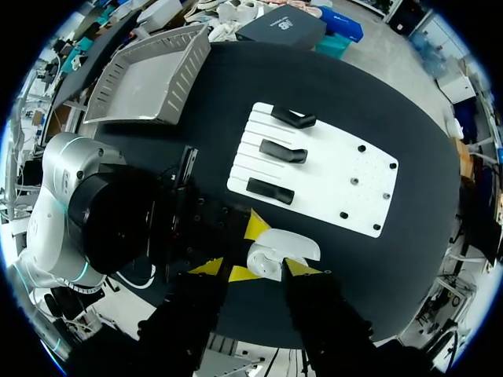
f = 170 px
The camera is 27 centimeters above the table.
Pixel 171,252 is 16 centimeters above the table.
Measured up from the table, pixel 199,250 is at 15 centimeters.
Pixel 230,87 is 0 centimeters above the table.
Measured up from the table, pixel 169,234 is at 16 centimeters.
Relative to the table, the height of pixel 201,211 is 15 centimeters.
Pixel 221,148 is 0 centimeters above the table.
